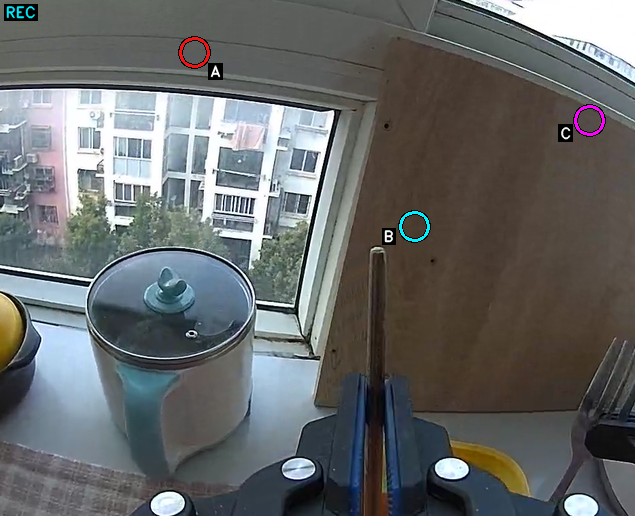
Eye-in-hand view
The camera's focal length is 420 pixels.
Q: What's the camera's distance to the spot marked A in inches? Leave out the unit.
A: 13.5
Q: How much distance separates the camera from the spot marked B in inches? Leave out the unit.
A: 15.7
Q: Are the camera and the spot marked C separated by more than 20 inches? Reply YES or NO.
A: NO
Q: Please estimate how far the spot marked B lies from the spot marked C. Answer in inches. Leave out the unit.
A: 8.8
